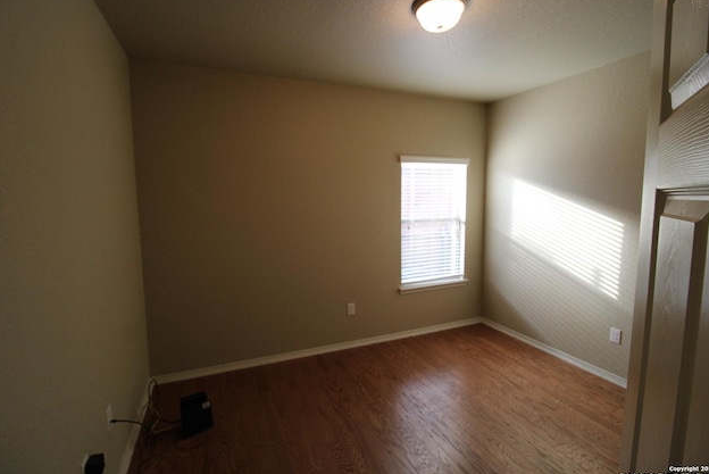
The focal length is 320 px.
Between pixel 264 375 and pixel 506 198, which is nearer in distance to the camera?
pixel 264 375

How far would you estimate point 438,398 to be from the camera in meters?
2.41

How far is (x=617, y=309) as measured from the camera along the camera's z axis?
2.63 metres

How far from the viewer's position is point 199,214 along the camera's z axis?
2657mm

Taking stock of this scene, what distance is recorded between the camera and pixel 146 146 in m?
2.47

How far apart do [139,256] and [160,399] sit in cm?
110

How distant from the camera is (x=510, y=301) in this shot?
3.59m

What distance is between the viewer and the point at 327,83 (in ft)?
9.79

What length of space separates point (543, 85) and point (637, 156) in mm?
1117

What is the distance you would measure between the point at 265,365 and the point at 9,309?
2.28 metres

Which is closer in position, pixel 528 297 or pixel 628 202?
pixel 628 202

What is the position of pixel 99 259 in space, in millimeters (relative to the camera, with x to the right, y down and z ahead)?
(-1289, 115, 1607)

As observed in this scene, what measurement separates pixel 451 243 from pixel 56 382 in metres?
3.48

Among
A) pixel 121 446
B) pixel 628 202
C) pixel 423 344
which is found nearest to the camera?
pixel 121 446

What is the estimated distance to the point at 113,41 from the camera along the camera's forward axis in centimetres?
203

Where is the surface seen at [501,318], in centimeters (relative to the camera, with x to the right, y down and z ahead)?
(171, 95, 372)

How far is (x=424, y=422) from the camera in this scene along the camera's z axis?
2.15 m

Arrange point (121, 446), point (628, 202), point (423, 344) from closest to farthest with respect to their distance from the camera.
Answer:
point (121, 446)
point (628, 202)
point (423, 344)

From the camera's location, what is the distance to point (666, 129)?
0.69 m

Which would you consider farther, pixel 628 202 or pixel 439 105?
pixel 439 105

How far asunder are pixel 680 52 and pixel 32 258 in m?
1.78

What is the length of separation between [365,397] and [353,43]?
2.58 m

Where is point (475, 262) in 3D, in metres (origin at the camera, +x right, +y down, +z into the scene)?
(1.48, 0.31, 3.90)
